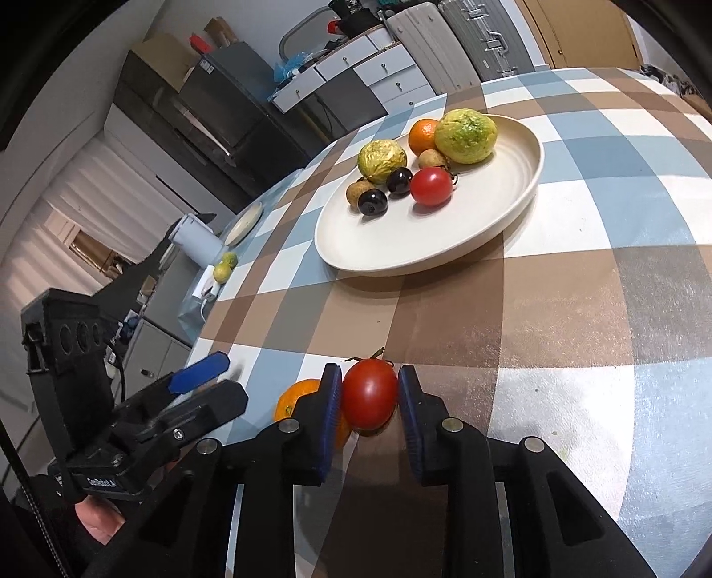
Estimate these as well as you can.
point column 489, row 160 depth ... 19 cm
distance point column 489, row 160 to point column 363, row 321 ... 16 cm
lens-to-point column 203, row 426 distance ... 10 cm
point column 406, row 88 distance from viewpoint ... 124 cm
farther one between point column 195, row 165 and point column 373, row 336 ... point column 195, row 165
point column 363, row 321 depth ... 18 cm
